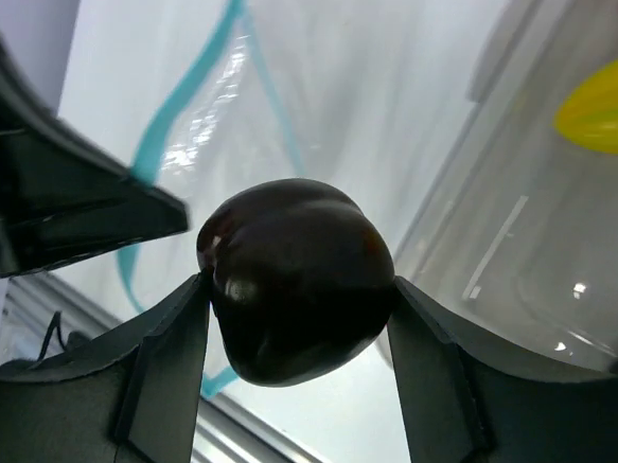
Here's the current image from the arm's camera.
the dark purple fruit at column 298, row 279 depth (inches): 4.5
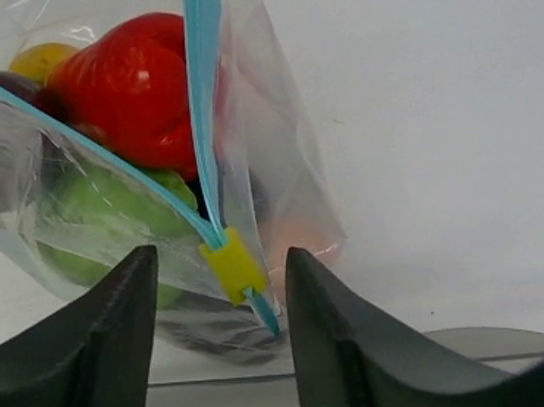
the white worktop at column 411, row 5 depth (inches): 18.2
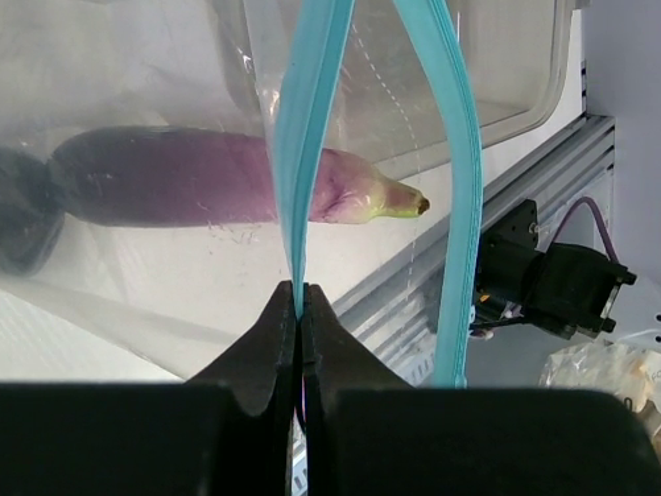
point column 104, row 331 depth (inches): 13.4
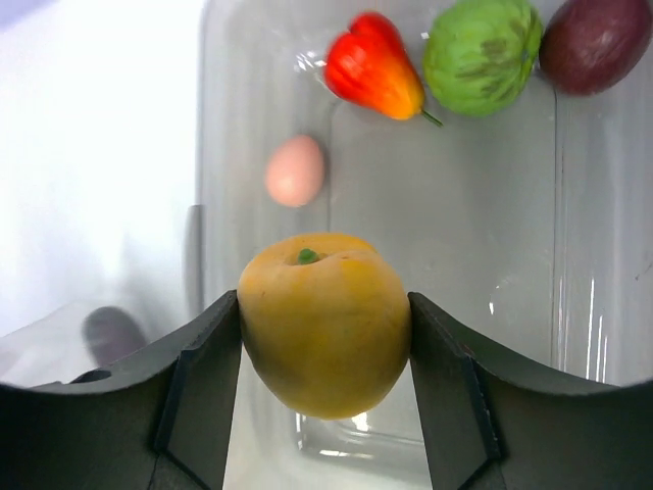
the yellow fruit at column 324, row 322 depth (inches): 4.4
